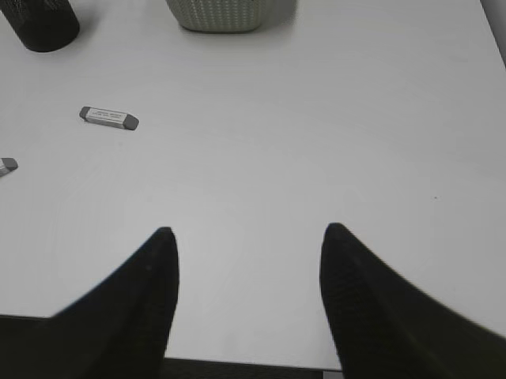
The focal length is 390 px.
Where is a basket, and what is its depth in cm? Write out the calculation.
Pixel: (222, 14)
Opposite edges: (174, 16), (265, 16)
Size in pixels = 265 - 174 = 91 px
True size ≈ 11.8 cm
Distance = focal length * true size / size in pixels = 390 * 11.8 / 91 = 50.6 cm
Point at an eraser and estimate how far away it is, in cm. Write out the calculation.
Pixel: (109, 118)
Opposite edges: (79, 113), (138, 123)
Size in pixels = sqrt((138 - 79)^2 + (123 - 113)^2) = 60 px
True size ≈ 6.7 cm
Distance = focal length * true size / size in pixels = 390 * 6.7 / 60 = 43.5 cm
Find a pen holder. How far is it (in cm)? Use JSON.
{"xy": [39, 19], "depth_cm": 48.0}
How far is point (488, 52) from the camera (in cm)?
48.1
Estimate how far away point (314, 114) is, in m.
0.443
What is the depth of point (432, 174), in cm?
39.8
